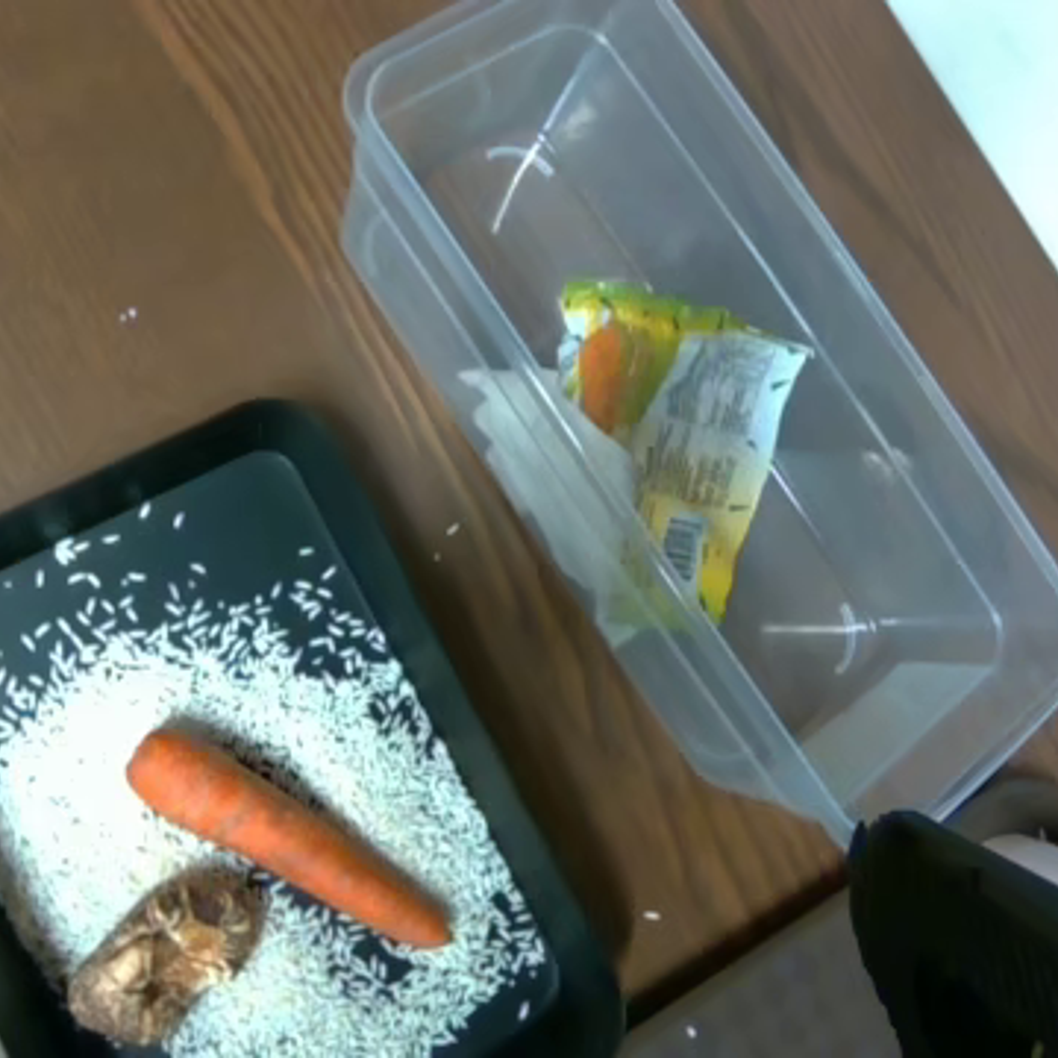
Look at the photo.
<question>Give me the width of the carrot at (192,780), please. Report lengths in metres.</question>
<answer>0.025</answer>
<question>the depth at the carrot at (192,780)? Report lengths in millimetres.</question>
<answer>332</answer>
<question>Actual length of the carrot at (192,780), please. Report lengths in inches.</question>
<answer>5.2</answer>
